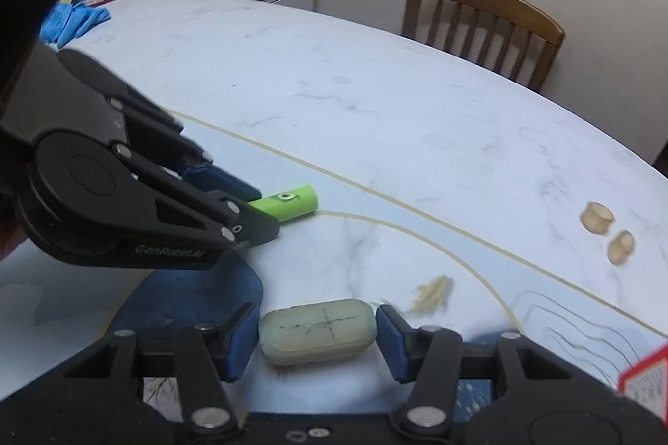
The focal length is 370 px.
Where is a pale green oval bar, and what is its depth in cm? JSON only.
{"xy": [337, 329], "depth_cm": 13.2}
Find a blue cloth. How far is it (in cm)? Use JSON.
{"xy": [67, 23], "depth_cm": 40.8}
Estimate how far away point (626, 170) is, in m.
0.32
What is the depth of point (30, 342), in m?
0.16
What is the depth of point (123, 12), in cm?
49.6
